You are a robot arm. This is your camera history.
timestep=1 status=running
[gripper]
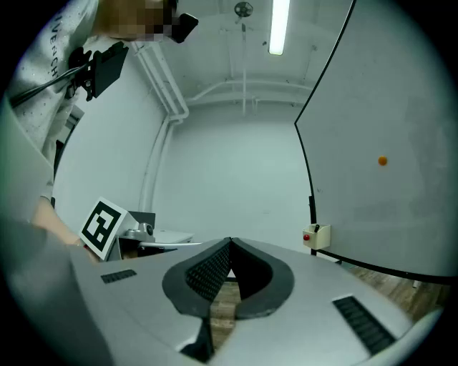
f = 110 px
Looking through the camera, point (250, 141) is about 6 feet away.
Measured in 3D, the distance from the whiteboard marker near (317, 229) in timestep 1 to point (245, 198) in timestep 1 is 4 feet.
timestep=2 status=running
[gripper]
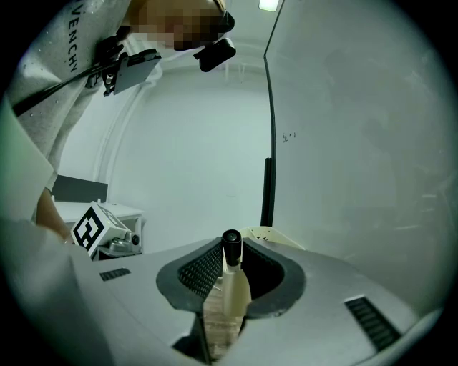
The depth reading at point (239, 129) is 5 feet.
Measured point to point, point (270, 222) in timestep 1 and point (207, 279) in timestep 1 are 6 feet apart.
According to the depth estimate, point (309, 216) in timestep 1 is 5 feet from the camera.
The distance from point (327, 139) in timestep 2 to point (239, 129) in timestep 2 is 5 feet.
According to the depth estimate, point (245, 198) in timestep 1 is 6 feet from the camera.
